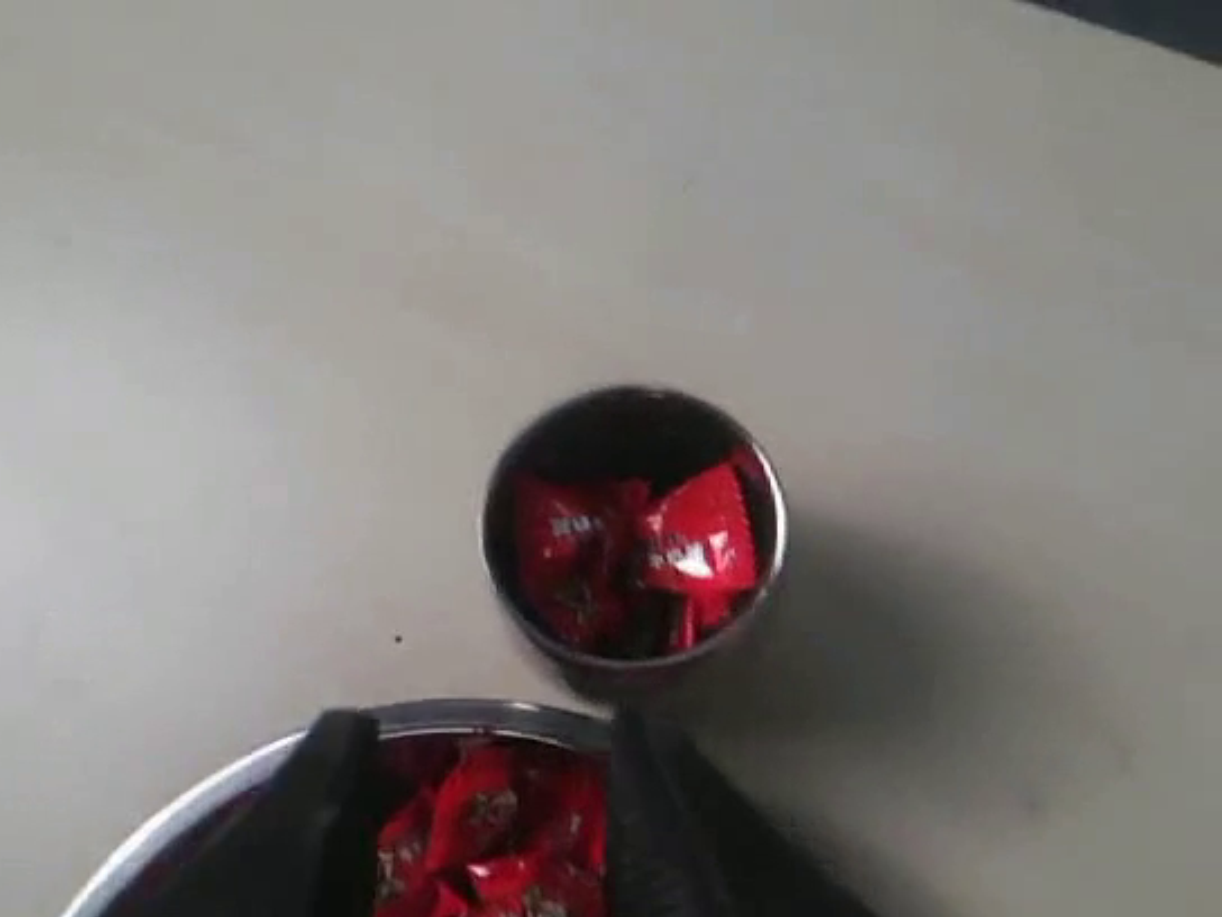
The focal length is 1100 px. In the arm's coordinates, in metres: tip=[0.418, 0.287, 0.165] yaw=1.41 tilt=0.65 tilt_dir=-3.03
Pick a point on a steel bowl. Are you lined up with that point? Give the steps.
Steel bowl: at (196, 814)
Going straight down, the gripper lands at: (618, 791)
Error right in the picture ≈ -0.101 m
Error up in the picture ≈ -0.006 m
Picture right, in the arm's axes = (cos(yaw), sin(yaw)) = (cos(1.41), sin(1.41)) = (0.160, 0.987)
Picture up, in the arm's axes = (-sin(yaw), cos(yaw)) = (-0.987, 0.160)
Move = error right · picture right + error up · picture up = -0.101 · (0.160, 0.987) + (-0.006) · (-0.987, 0.160) = (-0.010, -0.101) m
New position = tip + move = (0.418, 0.287) + (-0.010, -0.101) = (0.408, 0.186) m
Length of the move = √((-0.010)² + (-0.101)²) = 0.101 m
Lined up (within 0.02 m)? 0.101 ≥ 0.02, so no
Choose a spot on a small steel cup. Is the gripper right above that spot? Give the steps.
Small steel cup: at (621, 432)
Going straight down, the gripper lands at: (618, 791)
Error right in the picture ≈ 0.006 m
Error up in the picture ≈ 0.082 m
Picture right, in the arm's axes = (cos(yaw), sin(yaw)) = (cos(1.41), sin(1.41)) = (0.160, 0.987)
Picture up, in the arm's axes = (-sin(yaw), cos(yaw)) = (-0.987, 0.160)
Move = error right · picture right + error up · picture up = 0.006 · (0.160, 0.987) + 0.082 · (-0.987, 0.160) = (-0.080, 0.019) m
New position = tip + move = (0.418, 0.287) + (-0.080, 0.019) = (0.338, 0.306) m
Length of the move = √((-0.080)² + 0.019²) = 0.082 m
Lined up (within 0.02 m)? 0.082 ≥ 0.02, so no
